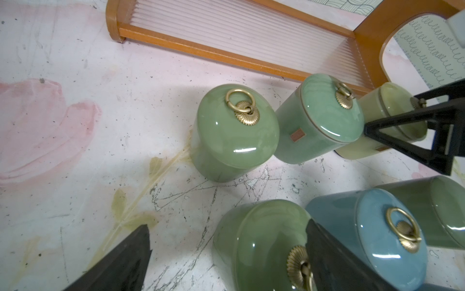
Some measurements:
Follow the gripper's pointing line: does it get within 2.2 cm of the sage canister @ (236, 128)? no
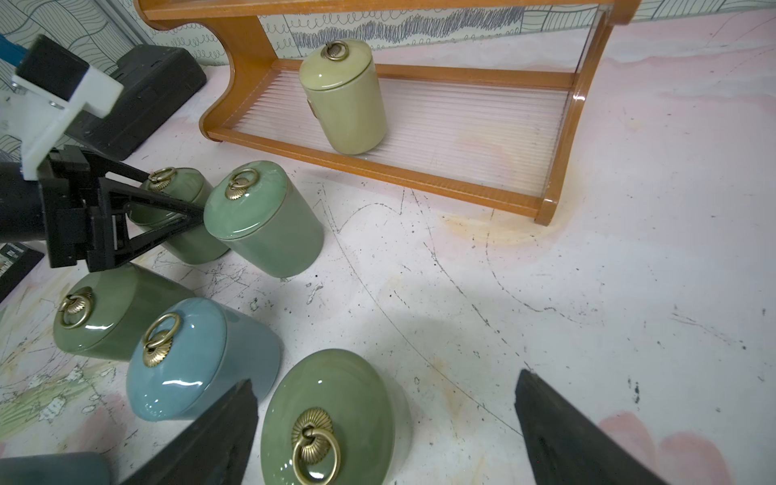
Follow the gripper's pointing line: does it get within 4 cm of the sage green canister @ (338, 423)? no
